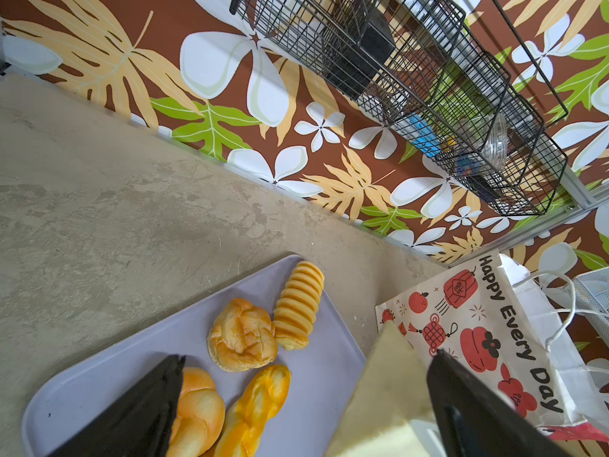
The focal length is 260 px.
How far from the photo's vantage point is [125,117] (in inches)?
18.55

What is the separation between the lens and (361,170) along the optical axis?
582 millimetres

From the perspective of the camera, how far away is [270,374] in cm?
34.1

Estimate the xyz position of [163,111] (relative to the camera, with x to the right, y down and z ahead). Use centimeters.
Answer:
(-25.3, -19.7, 46.6)

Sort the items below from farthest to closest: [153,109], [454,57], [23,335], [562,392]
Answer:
1. [153,109]
2. [454,57]
3. [562,392]
4. [23,335]

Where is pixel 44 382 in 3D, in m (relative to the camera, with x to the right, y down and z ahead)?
(-0.243, 0.135, 0.248)

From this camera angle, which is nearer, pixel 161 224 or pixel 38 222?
pixel 38 222

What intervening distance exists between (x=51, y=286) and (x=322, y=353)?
1.182 ft

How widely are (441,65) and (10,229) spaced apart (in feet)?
1.99

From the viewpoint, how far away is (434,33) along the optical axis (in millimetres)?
351

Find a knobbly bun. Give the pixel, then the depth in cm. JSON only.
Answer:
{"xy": [242, 334], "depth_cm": 32.6}

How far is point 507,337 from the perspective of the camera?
33.9 cm

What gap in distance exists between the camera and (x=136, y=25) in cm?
36.9

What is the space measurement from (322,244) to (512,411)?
500 millimetres

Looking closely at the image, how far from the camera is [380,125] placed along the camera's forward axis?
0.50 meters

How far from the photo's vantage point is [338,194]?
2.087 feet

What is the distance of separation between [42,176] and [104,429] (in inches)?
15.81

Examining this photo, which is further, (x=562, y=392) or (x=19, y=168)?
(x=19, y=168)
